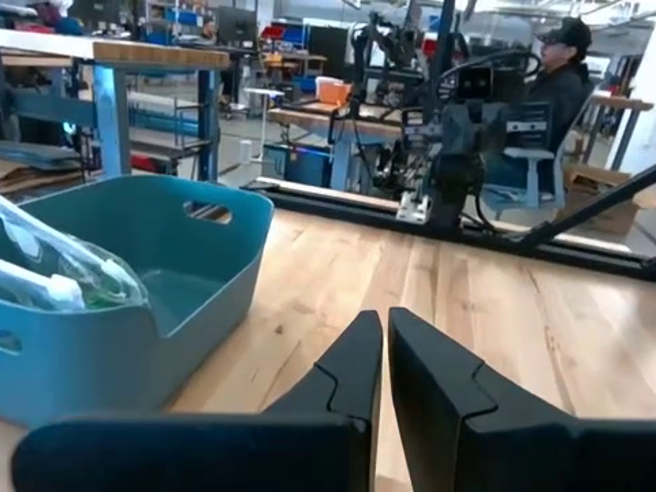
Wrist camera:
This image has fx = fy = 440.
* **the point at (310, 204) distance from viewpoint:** 81cm.
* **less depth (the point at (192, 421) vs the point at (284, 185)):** The point at (192, 421).
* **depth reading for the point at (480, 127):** 52cm.
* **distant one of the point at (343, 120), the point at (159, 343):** The point at (343, 120).
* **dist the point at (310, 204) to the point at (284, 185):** 13cm.
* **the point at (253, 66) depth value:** 532cm.
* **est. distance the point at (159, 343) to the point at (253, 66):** 553cm.
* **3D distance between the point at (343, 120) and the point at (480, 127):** 176cm.
